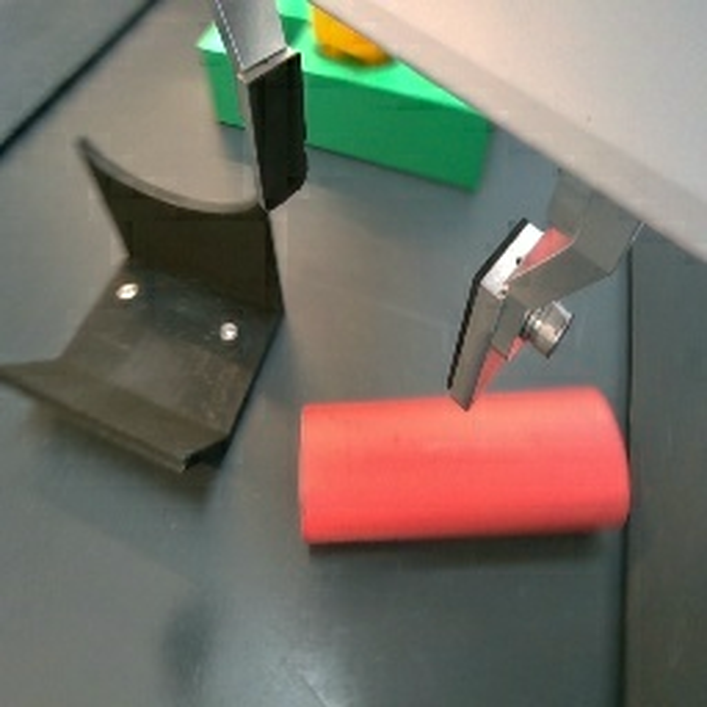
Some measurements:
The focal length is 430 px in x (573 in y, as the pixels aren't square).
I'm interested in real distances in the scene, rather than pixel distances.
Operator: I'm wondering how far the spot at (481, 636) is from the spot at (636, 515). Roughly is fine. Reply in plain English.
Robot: A string stretched from the spot at (636, 515) to the spot at (481, 636) would measure 9 cm.
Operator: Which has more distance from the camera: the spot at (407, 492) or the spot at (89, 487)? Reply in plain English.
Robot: As for the spot at (89, 487) and the spot at (407, 492), the farther away is the spot at (89, 487).
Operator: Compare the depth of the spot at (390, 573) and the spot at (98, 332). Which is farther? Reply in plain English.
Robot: Measured from the camera, the farther of the spot at (390, 573) and the spot at (98, 332) is the spot at (98, 332).
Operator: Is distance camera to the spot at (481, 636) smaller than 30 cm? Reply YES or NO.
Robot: YES
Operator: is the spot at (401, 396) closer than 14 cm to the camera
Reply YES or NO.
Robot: NO
